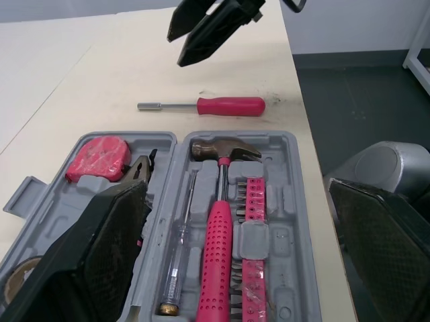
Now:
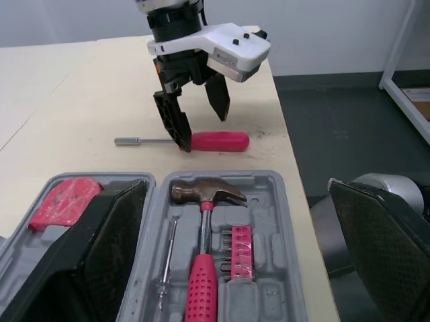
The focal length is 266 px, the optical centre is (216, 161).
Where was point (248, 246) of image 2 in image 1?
[262, 195]
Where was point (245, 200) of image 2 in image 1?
[260, 156]
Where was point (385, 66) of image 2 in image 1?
[411, 43]
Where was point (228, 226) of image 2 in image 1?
[243, 178]
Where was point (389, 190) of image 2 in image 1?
[400, 156]
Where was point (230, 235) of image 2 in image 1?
[245, 186]
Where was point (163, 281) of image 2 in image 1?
[184, 222]
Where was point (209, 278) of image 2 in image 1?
[226, 220]
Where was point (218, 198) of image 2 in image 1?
[235, 155]
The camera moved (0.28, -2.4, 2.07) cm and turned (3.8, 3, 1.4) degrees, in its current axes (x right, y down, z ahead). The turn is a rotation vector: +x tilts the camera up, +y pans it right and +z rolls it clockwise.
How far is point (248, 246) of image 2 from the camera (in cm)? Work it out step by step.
In image 1: (262, 195)
Lens distortion: small
Without the rotation = (262, 195) rotated by (-3.8, -3, -1.4) degrees = (249, 212)
Shift in y = 212 - 246 = -34 px
Pixels from centre = 212 - 161 = 51 px
Depth = (focal length * move down - pixels from centre * move ahead) / shift = (266 * (-2.4) - 51 * 2.07) / (-34) = (-638.4 - 105.57) / (-34) = -743.97 / (-34) = 21.9 cm
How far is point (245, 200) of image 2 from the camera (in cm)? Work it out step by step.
In image 1: (260, 156)
Lens distortion: small
Without the rotation = (260, 156) rotated by (-3.8, -3, -1.4) degrees = (246, 173)
Shift in y = 173 - 200 = -27 px
Pixels from centre = 173 - 161 = 12 px
Depth = (focal length * move down - pixels from centre * move ahead) / shift = (266 * (-2.4) - 12 * 2.07) / (-27) = (-638.4 - 24.84) / (-27) = -663.24 / (-27) = 24.6 cm
